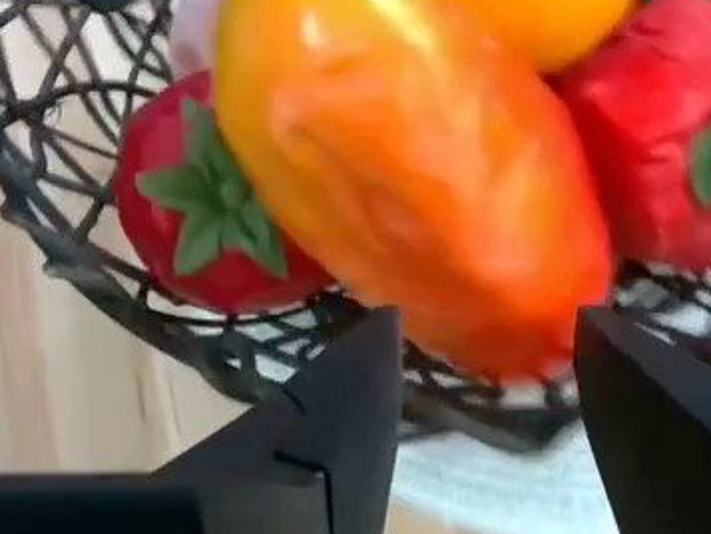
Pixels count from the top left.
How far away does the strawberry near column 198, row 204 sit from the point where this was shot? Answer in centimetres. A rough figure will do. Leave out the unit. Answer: 14
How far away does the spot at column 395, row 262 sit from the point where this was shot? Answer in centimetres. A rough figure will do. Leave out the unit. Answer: 12
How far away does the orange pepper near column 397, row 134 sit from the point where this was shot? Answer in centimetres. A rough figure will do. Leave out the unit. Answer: 11
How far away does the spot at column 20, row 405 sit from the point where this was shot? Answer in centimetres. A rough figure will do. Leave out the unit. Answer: 28
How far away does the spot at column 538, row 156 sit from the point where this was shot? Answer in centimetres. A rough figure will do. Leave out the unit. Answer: 12
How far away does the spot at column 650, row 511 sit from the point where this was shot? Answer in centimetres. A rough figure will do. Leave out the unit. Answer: 8
